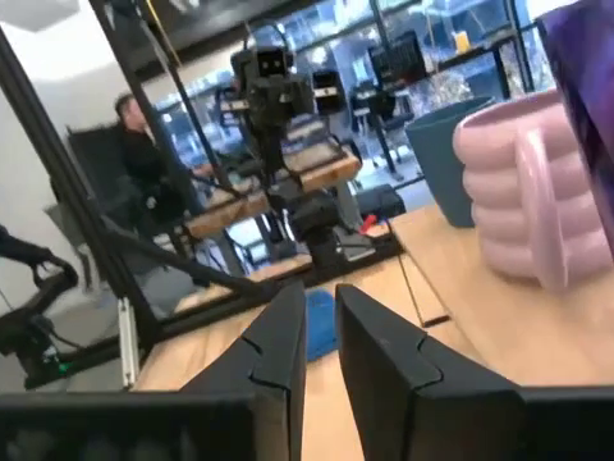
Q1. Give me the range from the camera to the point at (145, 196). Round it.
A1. It's roughly 2.05 m from the lens.

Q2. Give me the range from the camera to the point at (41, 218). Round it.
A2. It's roughly 3.47 m from the lens.

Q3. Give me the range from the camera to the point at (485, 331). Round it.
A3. It's roughly 0.25 m from the lens.

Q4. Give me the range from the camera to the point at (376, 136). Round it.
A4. It's roughly 4.55 m from the lens.

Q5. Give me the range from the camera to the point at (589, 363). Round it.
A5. It's roughly 0.20 m from the lens.

